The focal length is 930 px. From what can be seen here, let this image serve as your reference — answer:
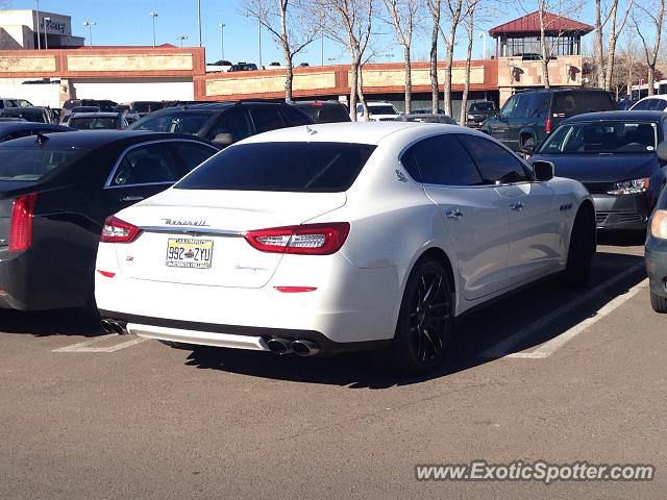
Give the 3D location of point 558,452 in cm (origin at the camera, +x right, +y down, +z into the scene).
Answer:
(115, 104, 479)

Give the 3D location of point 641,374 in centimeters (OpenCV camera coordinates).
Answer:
(203, 82, 612)

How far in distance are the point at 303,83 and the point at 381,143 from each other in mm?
55539

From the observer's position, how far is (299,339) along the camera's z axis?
545cm

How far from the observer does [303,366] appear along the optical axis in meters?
6.52

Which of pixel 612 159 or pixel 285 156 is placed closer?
pixel 285 156

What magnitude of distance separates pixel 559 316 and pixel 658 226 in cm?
109

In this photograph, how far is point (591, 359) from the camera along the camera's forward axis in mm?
6457

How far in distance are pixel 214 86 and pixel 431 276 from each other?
58.5m

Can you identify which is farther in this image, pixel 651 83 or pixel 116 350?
pixel 651 83

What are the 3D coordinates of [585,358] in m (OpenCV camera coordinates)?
(1.75, 0.76, 6.48)

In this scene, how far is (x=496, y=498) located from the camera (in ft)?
14.1

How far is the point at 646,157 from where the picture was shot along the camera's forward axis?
38.6ft

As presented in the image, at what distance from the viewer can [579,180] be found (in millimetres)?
11125

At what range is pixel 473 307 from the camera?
22.4 feet

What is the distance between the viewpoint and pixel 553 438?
499cm

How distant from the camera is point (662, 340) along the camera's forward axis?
7.00 meters

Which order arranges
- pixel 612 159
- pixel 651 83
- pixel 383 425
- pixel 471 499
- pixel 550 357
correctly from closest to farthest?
pixel 471 499 → pixel 383 425 → pixel 550 357 → pixel 612 159 → pixel 651 83

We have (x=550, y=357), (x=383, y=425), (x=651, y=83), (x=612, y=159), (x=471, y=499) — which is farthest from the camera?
(x=651, y=83)

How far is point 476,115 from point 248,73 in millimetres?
20556

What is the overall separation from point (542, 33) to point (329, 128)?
107ft

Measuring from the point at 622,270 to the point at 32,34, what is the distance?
73638 mm

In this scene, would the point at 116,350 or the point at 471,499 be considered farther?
the point at 116,350
